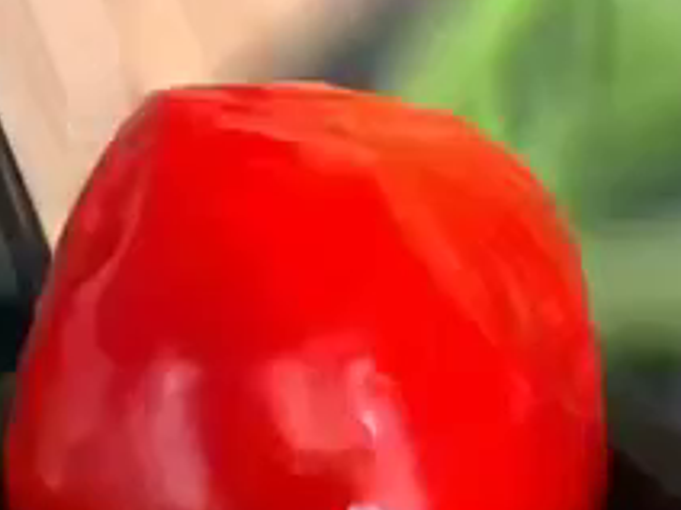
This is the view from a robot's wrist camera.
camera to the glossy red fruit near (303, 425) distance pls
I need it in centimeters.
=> 7.2
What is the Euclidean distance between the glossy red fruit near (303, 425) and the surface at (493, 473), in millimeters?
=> 14
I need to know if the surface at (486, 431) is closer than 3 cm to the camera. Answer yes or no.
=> No
